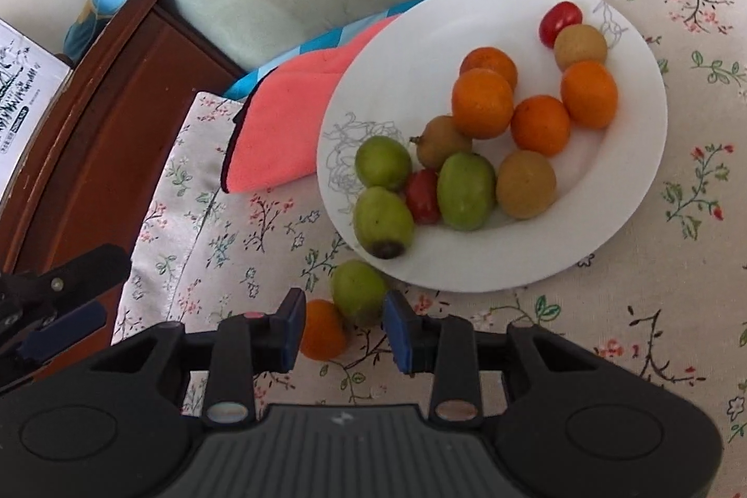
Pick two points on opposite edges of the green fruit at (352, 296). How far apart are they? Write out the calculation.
Actual size ≈ 2.7 cm
Opposite edges: (338, 311), (378, 271)
Size in pixels = √((378 - 338)² + (311 - 271)²) = 57 px
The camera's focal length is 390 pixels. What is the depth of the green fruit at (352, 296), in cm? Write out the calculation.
Distance = focal length × actual size / size in pixels = 390 × 2.7 / 57 = 18.5 cm
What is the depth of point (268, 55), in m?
0.450
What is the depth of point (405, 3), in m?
0.333
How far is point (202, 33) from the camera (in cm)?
43.6
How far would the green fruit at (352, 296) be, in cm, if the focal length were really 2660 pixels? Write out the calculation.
Distance = focal length × actual size / size in pixels = 2660 × 2.7 / 57 = 126.0 cm
